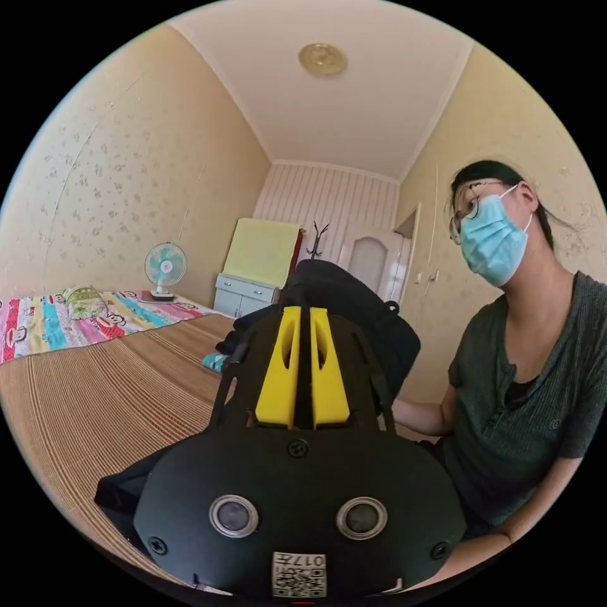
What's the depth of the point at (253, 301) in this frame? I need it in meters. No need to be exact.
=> 2.6 metres.
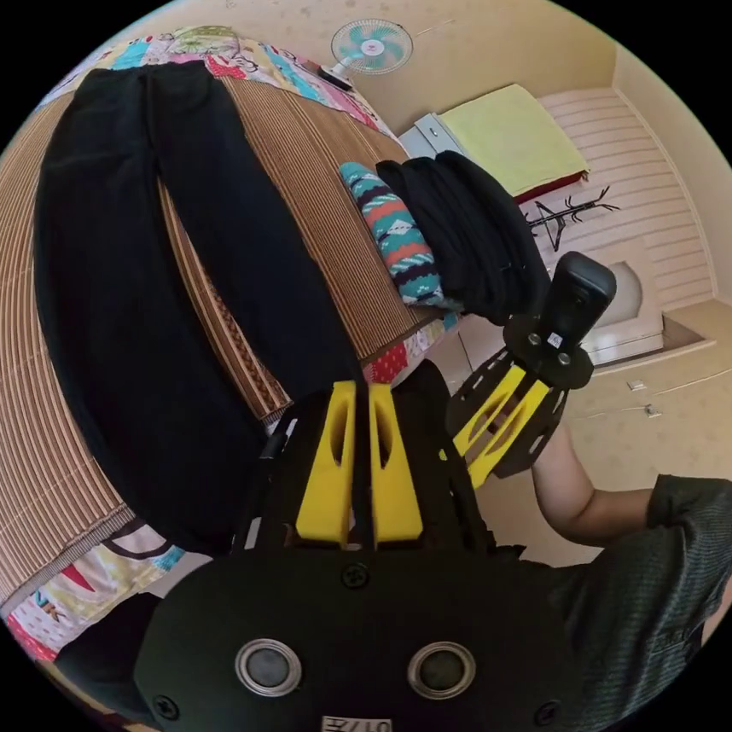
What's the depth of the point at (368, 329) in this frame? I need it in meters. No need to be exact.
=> 0.4 metres.
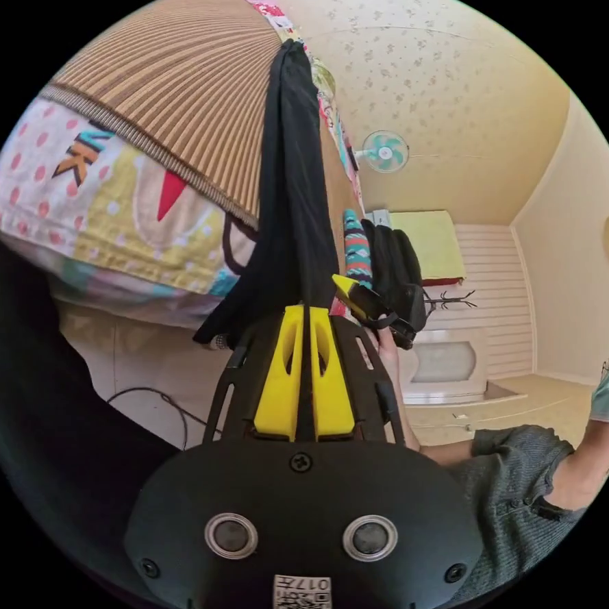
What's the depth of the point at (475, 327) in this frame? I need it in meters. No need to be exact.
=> 2.3 metres.
